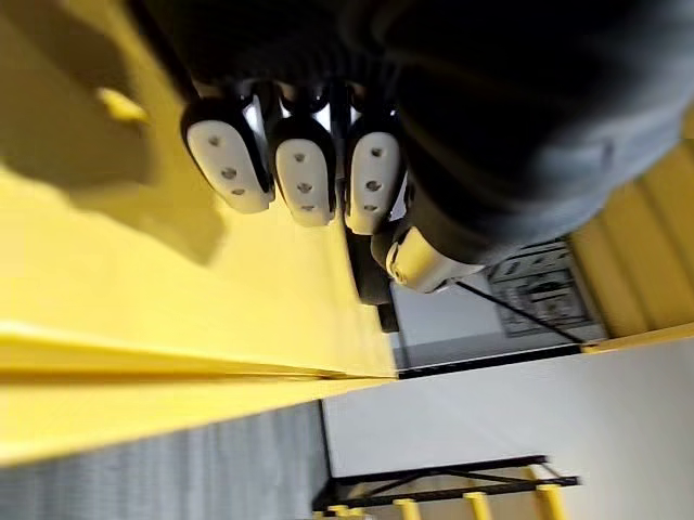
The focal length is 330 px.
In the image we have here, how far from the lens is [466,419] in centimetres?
211.1

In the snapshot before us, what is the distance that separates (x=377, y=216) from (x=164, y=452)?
110.0 cm

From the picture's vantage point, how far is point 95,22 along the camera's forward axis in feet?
0.293

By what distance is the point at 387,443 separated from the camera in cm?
213.0

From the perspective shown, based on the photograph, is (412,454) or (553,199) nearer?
(553,199)

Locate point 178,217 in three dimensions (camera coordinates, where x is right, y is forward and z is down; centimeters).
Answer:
(-5.7, 10.4, -1.6)

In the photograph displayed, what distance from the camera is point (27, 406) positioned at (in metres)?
0.066

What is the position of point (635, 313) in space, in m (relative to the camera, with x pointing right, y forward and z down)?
(0.591, 0.694, 0.097)

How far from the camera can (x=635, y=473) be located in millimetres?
1920

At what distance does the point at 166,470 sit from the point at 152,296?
110.4cm

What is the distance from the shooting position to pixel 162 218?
0.289 feet

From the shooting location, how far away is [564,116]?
52 millimetres

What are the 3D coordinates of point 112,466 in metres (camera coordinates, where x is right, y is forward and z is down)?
(-0.570, 0.752, 0.461)

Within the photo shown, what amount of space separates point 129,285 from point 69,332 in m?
0.023

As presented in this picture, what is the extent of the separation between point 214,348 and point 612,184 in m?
0.101

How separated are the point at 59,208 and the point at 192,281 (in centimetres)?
3.4

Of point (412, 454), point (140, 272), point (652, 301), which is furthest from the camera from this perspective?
point (412, 454)

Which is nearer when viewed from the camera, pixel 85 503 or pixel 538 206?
pixel 538 206

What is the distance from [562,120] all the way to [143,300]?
0.318 ft

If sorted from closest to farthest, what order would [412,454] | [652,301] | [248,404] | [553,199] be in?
[553,199]
[248,404]
[652,301]
[412,454]

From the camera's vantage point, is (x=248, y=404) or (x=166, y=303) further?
(x=248, y=404)

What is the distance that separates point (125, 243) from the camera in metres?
0.094

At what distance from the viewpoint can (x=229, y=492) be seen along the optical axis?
3.682 feet
